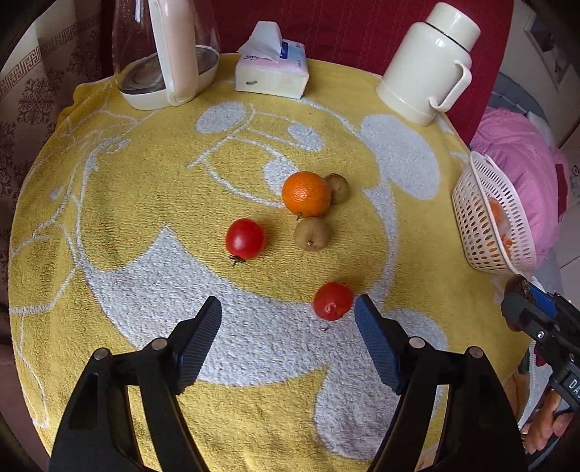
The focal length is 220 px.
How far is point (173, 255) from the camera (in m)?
0.157
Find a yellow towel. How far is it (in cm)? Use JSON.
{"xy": [129, 202], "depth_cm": 16.1}
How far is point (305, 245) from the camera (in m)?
0.165
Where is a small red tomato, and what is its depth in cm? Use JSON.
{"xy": [333, 298], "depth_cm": 14.6}
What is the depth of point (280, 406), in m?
0.129
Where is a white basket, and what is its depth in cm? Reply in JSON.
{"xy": [476, 240], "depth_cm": 18.5}
